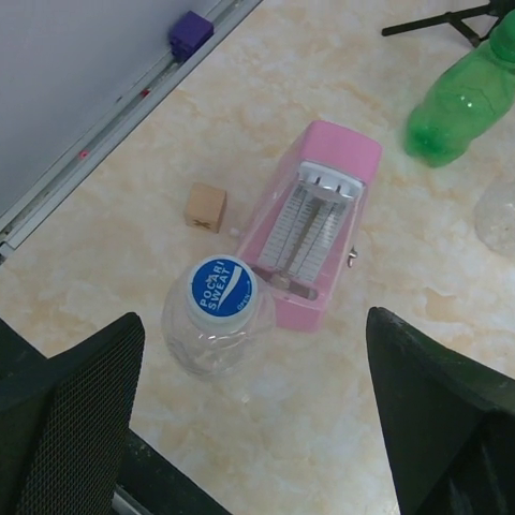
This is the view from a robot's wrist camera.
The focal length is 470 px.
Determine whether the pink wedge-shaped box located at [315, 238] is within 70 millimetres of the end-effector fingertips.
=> no
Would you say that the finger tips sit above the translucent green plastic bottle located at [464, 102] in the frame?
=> no
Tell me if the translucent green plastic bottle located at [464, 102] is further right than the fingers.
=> yes
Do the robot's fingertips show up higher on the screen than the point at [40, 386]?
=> yes
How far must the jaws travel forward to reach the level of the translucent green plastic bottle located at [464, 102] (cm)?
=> 24.2 centimetres
